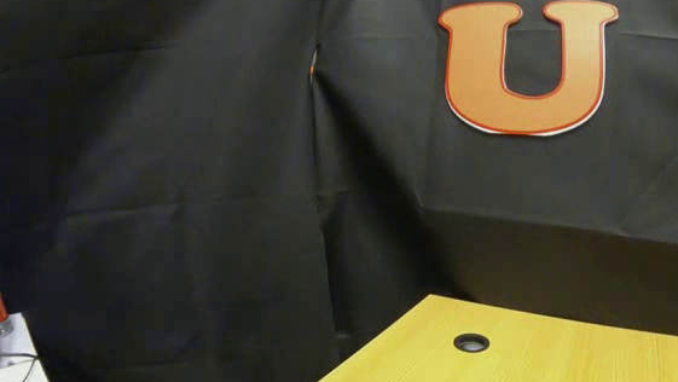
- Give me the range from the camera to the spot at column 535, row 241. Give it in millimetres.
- 498 millimetres
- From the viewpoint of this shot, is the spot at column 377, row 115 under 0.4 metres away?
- No
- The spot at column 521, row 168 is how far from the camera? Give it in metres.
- 0.528 metres
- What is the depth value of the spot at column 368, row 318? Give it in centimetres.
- 72.5 centimetres
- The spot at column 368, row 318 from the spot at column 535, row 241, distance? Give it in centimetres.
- 38.7 centimetres
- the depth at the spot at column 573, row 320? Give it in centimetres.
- 45.5 centimetres
